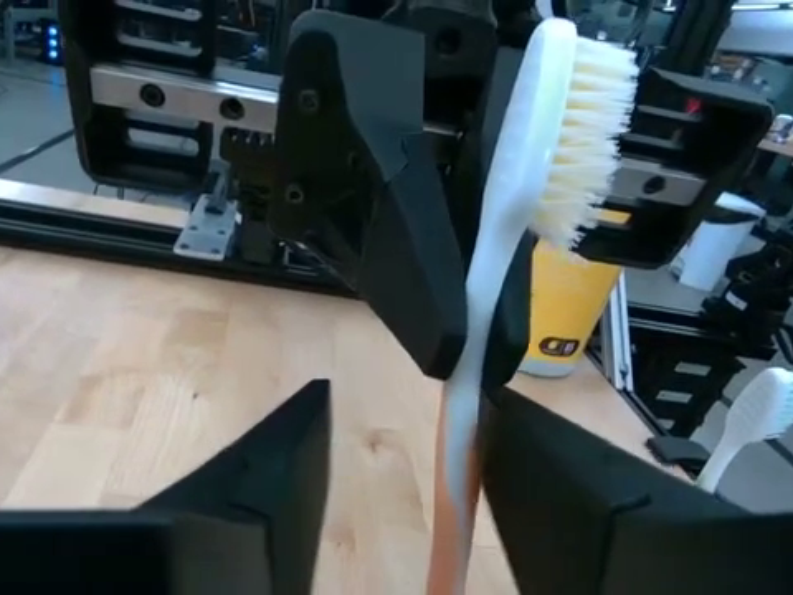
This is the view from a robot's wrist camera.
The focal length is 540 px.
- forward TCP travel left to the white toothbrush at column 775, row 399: 5.6 centimetres
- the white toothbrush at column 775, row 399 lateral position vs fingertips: Right: 13.0 centimetres
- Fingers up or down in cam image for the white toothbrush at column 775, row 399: Down
